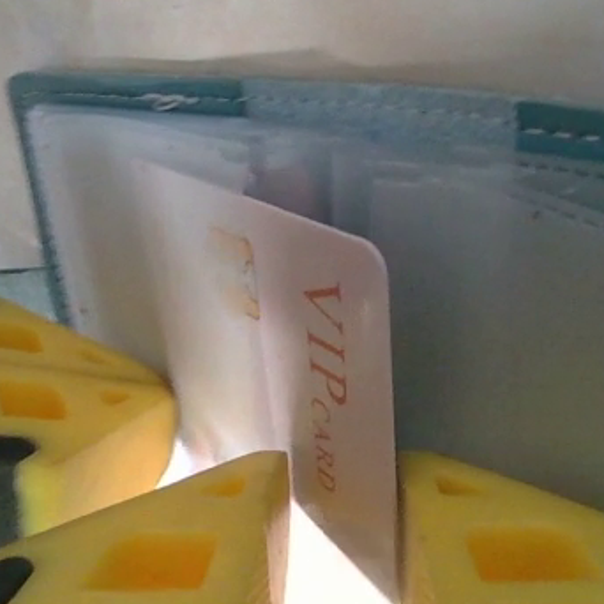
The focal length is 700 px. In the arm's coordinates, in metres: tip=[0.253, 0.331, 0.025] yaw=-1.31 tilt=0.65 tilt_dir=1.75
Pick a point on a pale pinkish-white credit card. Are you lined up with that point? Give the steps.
Pale pinkish-white credit card: pixel (269, 301)
Spot straight below the gripper: (342, 483)
Error right in the image ≈ -0.013 m
Error up in the image ≈ 0.023 m
Image right, in the arm's axes = (cos(yaw), sin(yaw)) = (cos(-1.31), sin(-1.31)) = (0.258, -0.966)
Image up, in the arm's axes = (-sin(yaw), cos(yaw)) = (0.966, 0.258)
Move = error right · image right + error up · image up = -0.013 · (0.258, -0.966) + 0.023 · (0.966, 0.258) = (0.019, 0.018) m
New position = tip + move = (0.253, 0.331) + (0.019, 0.018) = (0.272, 0.349) m
Length of the move = √(0.019² + 0.018²) = 0.026 m
Lined up (within 0.02 m)? 0.026 ≥ 0.02, so no
